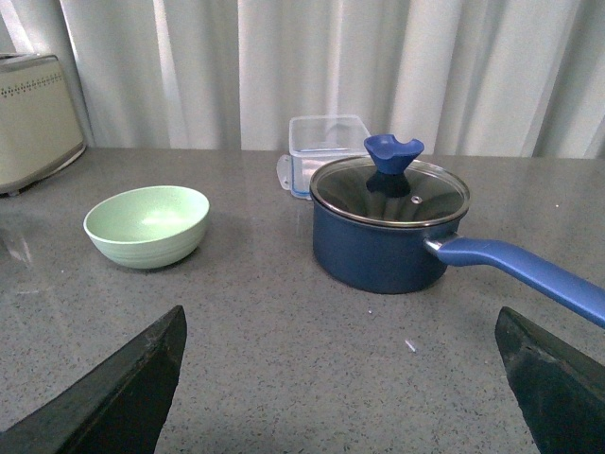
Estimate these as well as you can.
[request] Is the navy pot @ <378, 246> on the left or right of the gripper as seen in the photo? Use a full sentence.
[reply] To grasp the navy pot @ <378, 246>, the jaws have to slide right.
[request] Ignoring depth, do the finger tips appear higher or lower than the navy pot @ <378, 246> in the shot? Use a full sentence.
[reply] The finger tips are lower in the shot.
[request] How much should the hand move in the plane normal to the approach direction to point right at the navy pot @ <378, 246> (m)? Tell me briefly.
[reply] Move 0.064 meters right and 0.123 meters down.
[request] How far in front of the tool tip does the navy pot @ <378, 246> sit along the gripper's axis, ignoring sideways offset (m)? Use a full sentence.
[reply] Counting only the direction the gripper points, the navy pot @ <378, 246> is ahead of the jaw tips by 0.229 meters.
